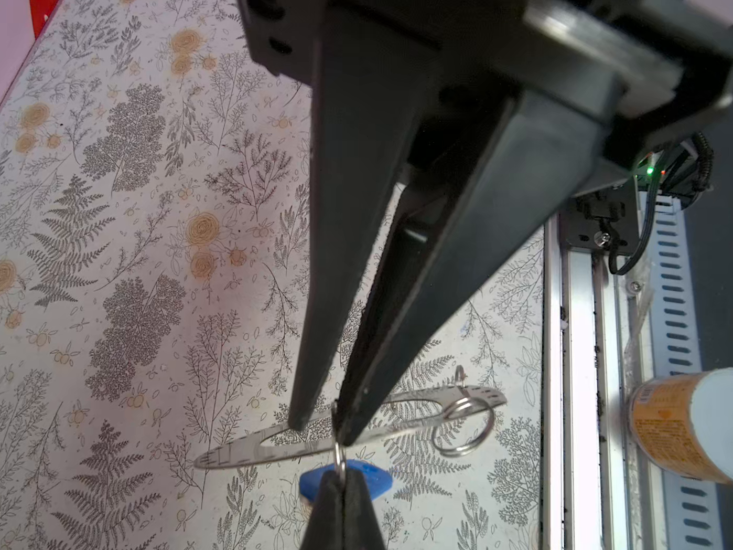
fingertip-to-can seen at (721, 426) lateral offset ... Right by 26.7 cm
the can seen at (721, 426) forward separation from fingertips along the gripper's pointing direction ... 11.4 cm
